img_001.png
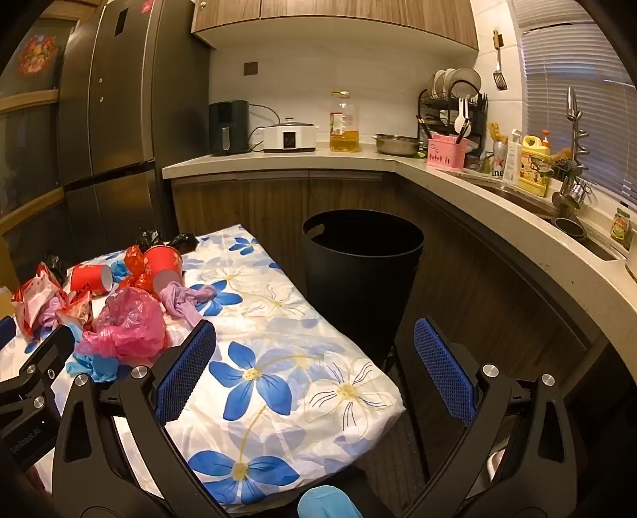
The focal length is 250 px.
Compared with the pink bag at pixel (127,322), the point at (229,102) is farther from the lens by 83.7 centimeters.
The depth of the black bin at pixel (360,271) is 34.8 centimeters.
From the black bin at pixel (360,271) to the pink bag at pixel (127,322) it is 31.6 centimeters.
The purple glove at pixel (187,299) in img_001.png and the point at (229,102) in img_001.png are 115.5 centimeters apart.
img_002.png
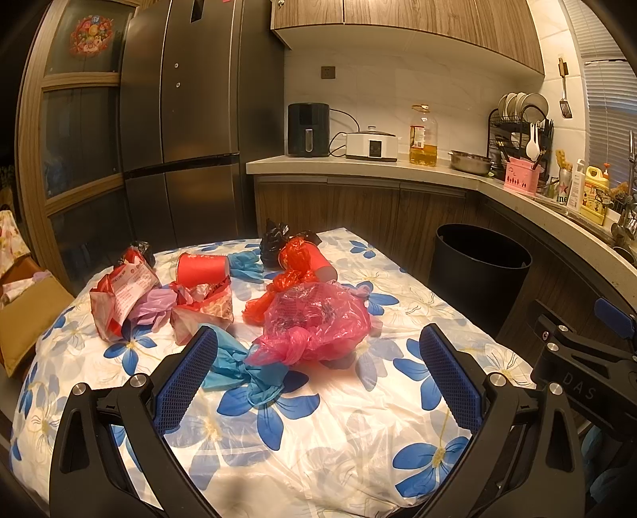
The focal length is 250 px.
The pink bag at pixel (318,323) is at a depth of 24.3 centimeters.
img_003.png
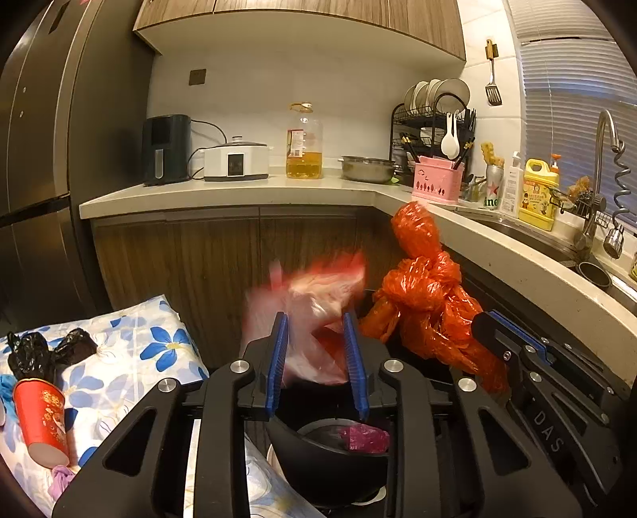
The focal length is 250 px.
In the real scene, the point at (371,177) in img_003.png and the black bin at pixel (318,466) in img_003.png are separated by 106.1 centimeters, point to point.
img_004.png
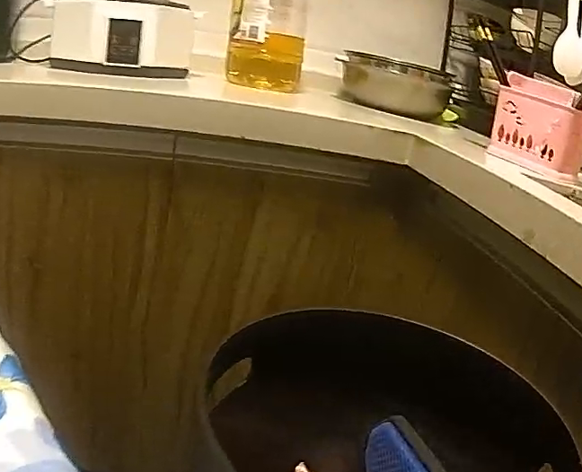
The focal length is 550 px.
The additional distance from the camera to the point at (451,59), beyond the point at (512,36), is 23.2 centimeters.
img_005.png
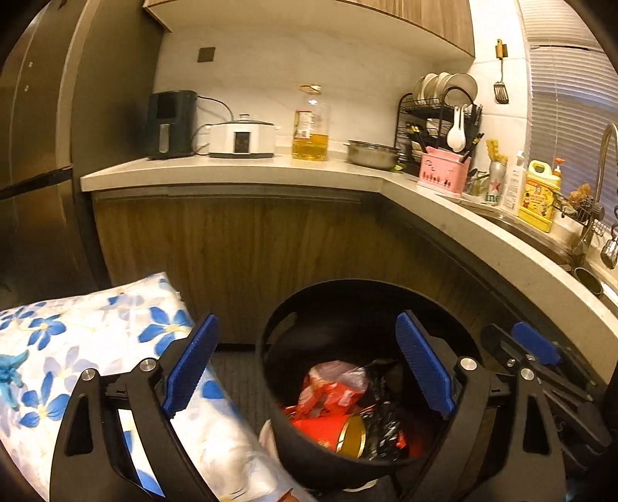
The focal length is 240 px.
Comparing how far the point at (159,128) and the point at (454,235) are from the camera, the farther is the point at (159,128).
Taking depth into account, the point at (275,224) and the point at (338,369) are 49.8 centimeters apart.
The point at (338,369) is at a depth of 29.9 centimeters.
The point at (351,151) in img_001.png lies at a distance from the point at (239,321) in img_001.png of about 111.1 centimeters.
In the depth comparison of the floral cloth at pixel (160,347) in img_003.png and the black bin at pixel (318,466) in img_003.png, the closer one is the black bin.
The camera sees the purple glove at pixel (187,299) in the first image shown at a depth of 32.1 centimeters.
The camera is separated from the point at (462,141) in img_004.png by 90.5 centimeters.
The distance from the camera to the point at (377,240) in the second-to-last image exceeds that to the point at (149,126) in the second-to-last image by 15.2 centimeters.
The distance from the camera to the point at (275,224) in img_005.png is 70.8 centimeters.
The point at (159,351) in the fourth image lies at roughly 86.0 centimeters from the camera.
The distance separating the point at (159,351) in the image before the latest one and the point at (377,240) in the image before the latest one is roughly 38.9 centimeters.
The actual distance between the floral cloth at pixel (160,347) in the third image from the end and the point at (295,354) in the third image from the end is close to 29.1 centimeters.
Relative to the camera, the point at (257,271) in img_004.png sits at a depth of 84.7 centimeters.
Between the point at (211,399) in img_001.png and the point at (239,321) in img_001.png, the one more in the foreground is the point at (211,399) in img_001.png.
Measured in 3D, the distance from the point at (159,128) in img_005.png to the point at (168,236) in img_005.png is 46.5 centimeters.
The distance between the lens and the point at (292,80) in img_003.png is 100.1 centimeters.
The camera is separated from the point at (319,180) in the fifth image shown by 65.2 centimeters.
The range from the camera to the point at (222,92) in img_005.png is 92.6 centimeters.
